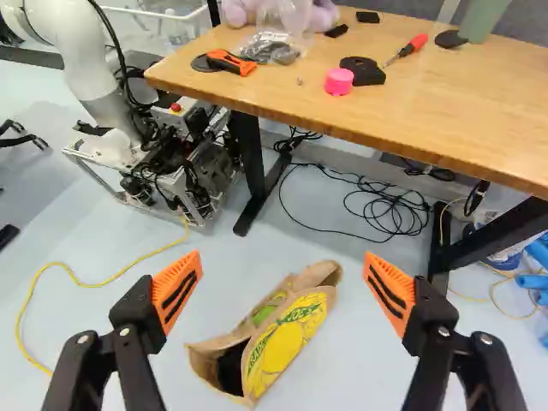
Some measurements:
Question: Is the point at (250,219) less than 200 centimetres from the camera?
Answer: Yes

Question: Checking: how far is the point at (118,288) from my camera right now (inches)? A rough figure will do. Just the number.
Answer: 34

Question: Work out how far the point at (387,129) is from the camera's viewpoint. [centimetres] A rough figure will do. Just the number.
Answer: 32

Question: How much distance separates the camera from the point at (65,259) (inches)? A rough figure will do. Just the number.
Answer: 37

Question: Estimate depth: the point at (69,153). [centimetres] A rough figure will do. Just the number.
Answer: 70

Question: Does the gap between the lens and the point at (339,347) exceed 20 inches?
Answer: Yes

